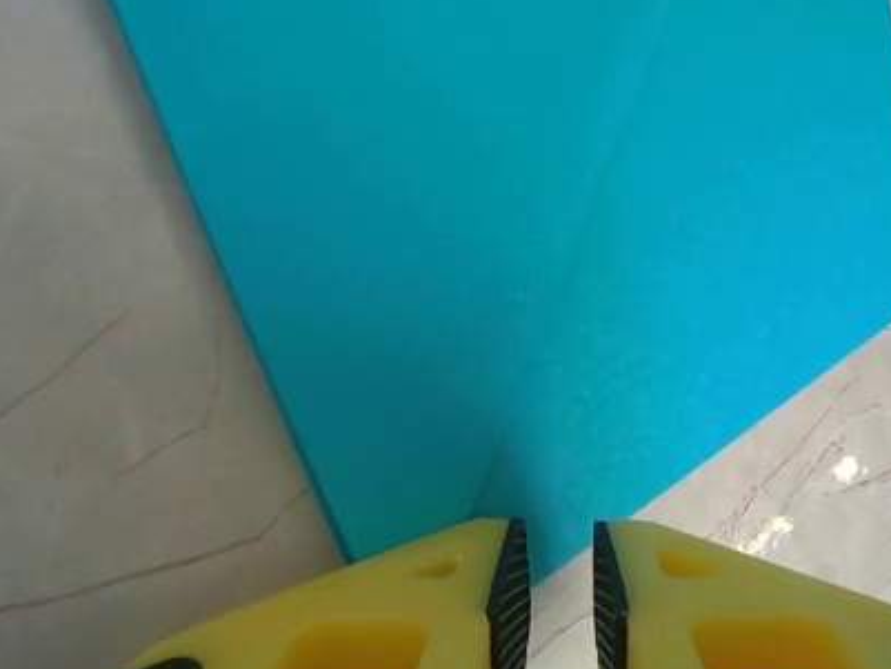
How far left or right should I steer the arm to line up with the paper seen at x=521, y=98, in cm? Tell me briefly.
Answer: 0.4cm to the left or so.
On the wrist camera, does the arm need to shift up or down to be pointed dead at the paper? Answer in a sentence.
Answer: It's up.
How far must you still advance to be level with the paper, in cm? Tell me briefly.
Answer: 1.8cm or so.
